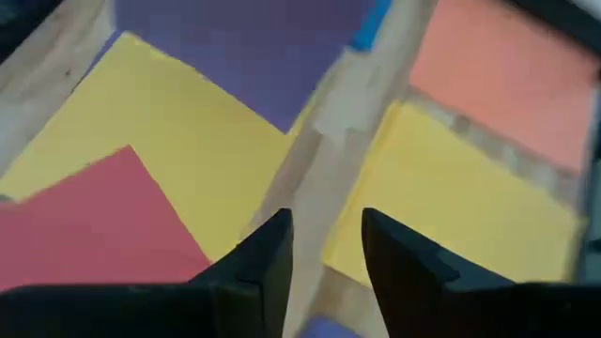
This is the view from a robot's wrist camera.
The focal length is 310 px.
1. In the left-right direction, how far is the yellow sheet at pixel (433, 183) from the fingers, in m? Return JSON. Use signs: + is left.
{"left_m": -0.159}
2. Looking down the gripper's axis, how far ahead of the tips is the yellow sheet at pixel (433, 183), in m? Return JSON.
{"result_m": 0.270}
